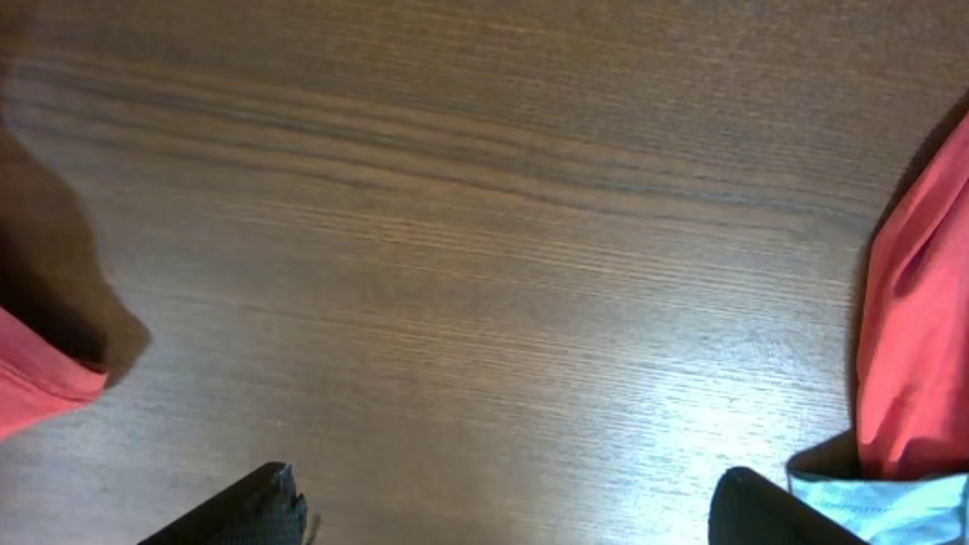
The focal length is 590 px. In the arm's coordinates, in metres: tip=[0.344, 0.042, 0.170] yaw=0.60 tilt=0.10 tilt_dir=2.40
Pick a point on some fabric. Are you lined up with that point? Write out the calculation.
Fabric: at (8, 382)
Where the gripper would land: (515, 228)
Offset right in the image ≈ -0.233 m
Offset up in the image ≈ -0.068 m
Image right, in the arm's axes = (cos(yaw), sin(yaw)) = (cos(0.60), sin(0.60)) = (0.825, 0.565)
Image up, in the arm's axes = (-sin(yaw), cos(yaw)) = (-0.565, 0.825)
Move = offset right * image right + offset up * image up = -0.233 * (0.825, 0.565) + (-0.068) * (-0.565, 0.825) = (-0.154, -0.188) m
New position = tip + move = (0.344, 0.042) + (-0.154, -0.188) = (0.190, -0.146) m
Length of the move = sqrt((-0.154)^2 + (-0.188)^2) = 0.243 m
Lined up (within 0.02 m)? 0.243 >= 0.02, so no
